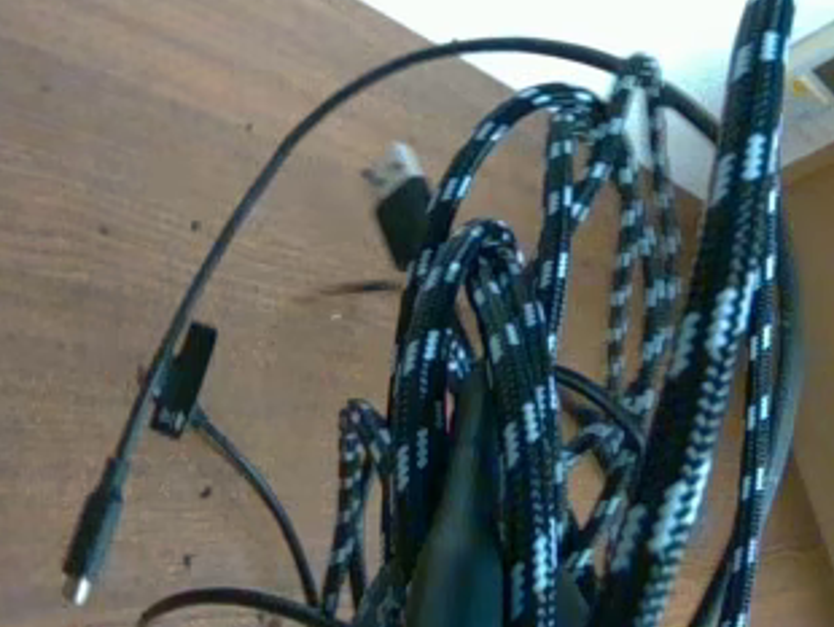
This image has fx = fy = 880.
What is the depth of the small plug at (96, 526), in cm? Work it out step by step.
Actual size ≈ 5.1 cm
Endpoints: (72, 600), (118, 460)
Apparent size = √((118 − 72)² + (600 − 460)²) = 147 px
Depth = focal length × actual size ÷ apparent size = 880 × 5.1 ÷ 147 = 30.5 cm
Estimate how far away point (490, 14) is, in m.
0.65
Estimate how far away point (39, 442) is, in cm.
30.6
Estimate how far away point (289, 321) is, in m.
0.43
